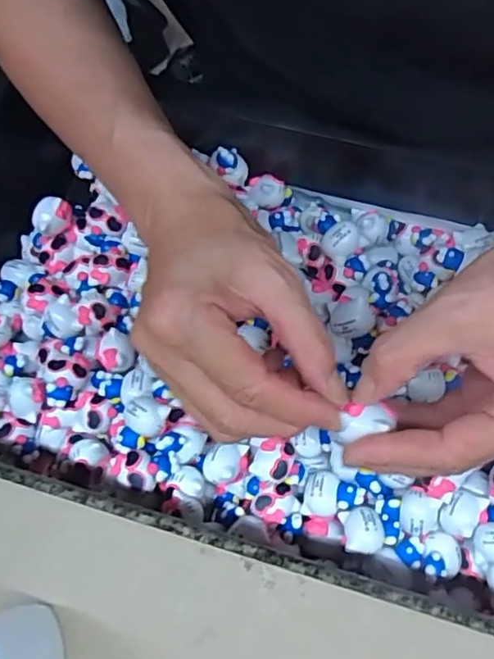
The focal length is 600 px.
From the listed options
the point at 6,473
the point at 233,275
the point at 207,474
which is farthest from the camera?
the point at 207,474

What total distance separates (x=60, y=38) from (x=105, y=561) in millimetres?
251

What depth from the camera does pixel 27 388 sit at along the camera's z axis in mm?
386

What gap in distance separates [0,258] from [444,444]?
0.338 meters

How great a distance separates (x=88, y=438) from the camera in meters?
0.397

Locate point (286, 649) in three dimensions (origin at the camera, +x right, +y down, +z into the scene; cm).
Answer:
(1.9, 13.2, 24.9)

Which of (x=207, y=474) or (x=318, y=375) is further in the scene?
(x=207, y=474)

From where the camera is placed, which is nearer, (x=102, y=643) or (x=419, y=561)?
(x=102, y=643)

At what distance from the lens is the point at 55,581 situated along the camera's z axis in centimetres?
28.3

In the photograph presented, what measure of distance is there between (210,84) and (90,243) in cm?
13.4

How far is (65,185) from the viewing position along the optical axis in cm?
47.3

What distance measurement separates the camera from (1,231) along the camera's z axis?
43.5 cm

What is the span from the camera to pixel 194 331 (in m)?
0.225

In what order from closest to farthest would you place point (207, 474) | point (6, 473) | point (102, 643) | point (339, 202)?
point (102, 643)
point (6, 473)
point (207, 474)
point (339, 202)

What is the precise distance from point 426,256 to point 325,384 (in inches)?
6.10

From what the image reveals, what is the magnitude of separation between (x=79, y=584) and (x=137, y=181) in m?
0.183

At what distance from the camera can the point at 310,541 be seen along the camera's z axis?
332mm

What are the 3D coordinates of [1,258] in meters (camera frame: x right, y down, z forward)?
(-0.163, -0.049, 0.439)

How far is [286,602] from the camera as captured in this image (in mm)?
253

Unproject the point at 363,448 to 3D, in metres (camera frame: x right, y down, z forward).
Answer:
(0.049, 0.048, 0.237)

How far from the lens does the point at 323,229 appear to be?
1.209 feet

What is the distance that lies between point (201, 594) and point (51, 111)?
0.812 feet
